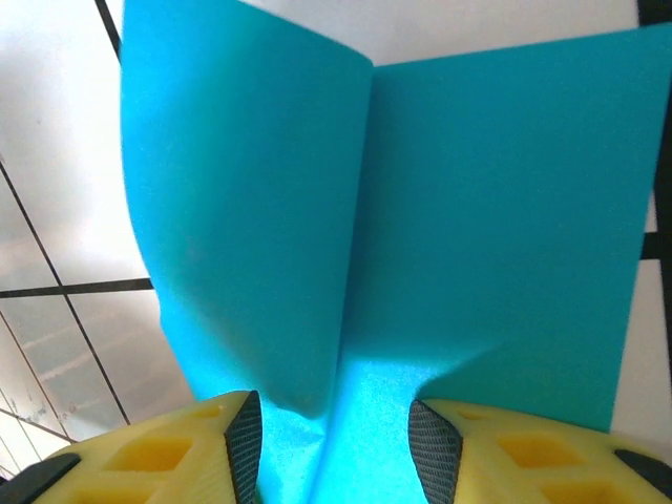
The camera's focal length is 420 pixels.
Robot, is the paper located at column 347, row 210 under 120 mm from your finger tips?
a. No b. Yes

b. Yes

